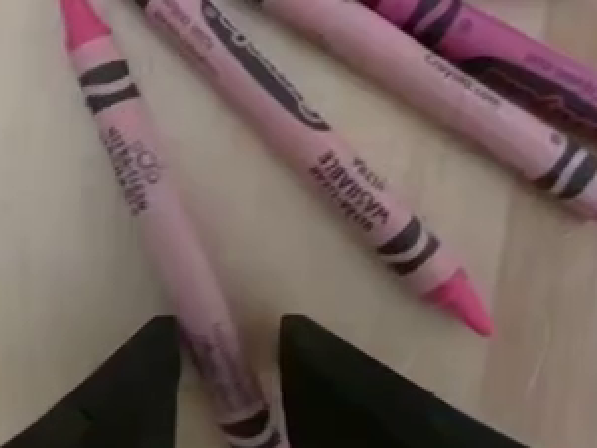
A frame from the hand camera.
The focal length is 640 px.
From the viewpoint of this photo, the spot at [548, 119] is 0.119 meters away.
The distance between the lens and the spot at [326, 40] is 0.108 meters.
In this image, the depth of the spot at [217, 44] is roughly 0.104 meters.
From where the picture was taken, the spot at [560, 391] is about 0.121 meters away.
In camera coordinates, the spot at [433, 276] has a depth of 0.111 meters.
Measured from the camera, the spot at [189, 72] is 0.107 meters away.
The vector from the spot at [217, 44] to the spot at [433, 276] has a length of 0.052 meters.
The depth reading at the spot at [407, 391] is 0.080 meters.
